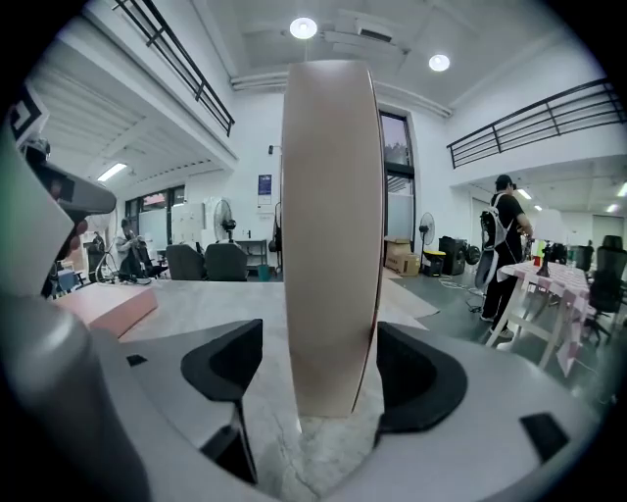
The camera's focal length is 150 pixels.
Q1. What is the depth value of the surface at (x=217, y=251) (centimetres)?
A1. 128 centimetres.

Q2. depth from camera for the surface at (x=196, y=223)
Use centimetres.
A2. 257 centimetres.

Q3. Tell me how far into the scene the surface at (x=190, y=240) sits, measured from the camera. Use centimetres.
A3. 259 centimetres.

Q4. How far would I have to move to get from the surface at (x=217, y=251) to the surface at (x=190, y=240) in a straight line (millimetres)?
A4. 2174 millimetres.

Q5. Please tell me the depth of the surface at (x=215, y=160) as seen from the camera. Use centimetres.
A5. 231 centimetres.

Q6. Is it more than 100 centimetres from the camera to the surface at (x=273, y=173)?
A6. Yes.

